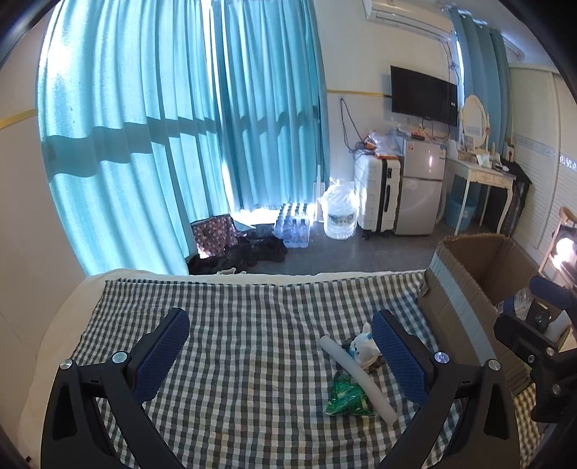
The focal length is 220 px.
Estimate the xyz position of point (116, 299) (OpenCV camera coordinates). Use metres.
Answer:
(-0.401, 0.127, 0.428)

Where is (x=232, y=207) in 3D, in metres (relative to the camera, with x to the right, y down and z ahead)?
(-0.460, -0.392, 2.112)

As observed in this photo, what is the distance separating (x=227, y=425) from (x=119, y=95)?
1.13 m

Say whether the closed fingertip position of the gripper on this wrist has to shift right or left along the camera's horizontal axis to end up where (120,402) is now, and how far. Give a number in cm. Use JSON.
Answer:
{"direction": "left", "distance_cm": 4.6}

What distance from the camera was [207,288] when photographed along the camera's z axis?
444 mm

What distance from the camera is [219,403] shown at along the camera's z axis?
10.49 inches

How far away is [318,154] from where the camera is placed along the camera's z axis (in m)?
1.82

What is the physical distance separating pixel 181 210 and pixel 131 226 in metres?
0.48

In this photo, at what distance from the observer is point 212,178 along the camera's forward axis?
1713 mm

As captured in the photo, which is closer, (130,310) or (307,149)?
(130,310)

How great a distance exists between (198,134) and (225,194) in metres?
0.68

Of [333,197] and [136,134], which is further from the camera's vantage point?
[333,197]

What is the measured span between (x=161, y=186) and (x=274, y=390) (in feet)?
3.51

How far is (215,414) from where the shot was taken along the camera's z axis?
0.823 feet

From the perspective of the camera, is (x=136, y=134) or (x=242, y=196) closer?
(x=136, y=134)

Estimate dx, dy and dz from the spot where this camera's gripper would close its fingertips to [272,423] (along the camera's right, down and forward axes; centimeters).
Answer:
(-1.0, 21.1, 11.0)

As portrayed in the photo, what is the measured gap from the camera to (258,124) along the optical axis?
5.659ft

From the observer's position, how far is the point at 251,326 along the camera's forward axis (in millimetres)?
376

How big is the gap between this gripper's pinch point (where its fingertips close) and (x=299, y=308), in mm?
288

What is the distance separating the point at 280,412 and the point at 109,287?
501 millimetres

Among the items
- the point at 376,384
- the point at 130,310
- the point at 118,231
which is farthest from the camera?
the point at 118,231

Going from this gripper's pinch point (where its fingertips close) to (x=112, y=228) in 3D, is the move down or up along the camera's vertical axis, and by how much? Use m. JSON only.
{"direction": "up", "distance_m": 0.111}

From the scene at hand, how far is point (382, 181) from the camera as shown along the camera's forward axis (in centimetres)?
143.0

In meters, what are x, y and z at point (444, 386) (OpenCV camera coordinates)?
(0.054, 0.045, 0.047)

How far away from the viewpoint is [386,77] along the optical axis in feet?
4.25

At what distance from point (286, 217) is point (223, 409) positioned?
1.48m

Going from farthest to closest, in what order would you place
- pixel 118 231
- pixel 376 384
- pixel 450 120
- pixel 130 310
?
pixel 450 120
pixel 118 231
pixel 130 310
pixel 376 384
